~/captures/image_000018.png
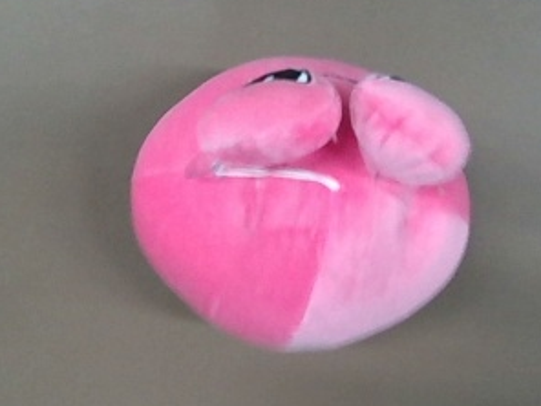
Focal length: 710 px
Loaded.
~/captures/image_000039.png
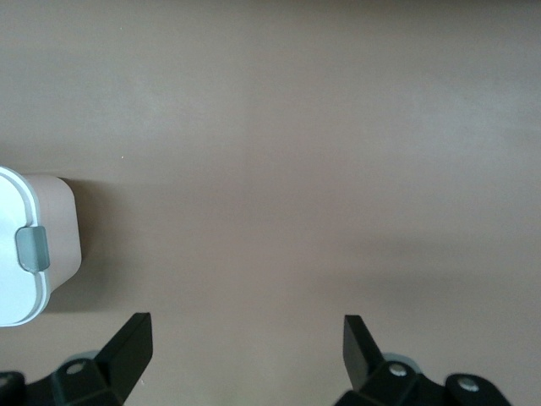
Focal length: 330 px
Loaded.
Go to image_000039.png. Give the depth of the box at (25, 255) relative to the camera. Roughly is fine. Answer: Estimated at 46 centimetres.
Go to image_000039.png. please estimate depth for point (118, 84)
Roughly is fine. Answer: Roughly 57 centimetres from the viewpoint.
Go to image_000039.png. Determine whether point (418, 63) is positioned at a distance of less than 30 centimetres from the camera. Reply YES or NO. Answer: NO
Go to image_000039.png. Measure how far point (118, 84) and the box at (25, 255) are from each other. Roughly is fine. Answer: Looks like 31 centimetres.
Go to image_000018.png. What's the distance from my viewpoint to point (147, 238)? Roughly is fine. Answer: 39 centimetres or so.
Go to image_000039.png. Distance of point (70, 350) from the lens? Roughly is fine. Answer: Roughly 65 centimetres.
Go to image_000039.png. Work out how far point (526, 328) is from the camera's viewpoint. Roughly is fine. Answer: Its depth is about 64 centimetres.
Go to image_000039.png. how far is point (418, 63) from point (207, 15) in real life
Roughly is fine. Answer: Around 37 centimetres, point to point.
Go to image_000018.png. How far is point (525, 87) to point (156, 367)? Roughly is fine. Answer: Estimated: 30 centimetres.
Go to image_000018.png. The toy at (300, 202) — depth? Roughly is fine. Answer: The camera is 34 centimetres from the toy at (300, 202).
